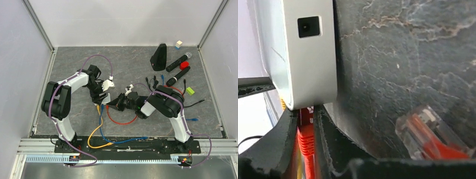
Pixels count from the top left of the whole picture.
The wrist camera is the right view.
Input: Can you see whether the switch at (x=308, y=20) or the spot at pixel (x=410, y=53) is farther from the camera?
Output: switch at (x=308, y=20)
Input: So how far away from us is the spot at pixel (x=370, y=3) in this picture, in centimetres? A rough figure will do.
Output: 9
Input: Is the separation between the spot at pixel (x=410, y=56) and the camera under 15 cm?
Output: Yes.
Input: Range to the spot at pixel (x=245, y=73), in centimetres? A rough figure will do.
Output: 60
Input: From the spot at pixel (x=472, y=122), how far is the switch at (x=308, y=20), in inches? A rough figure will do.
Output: 3
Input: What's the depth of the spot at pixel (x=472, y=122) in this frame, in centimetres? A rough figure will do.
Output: 7
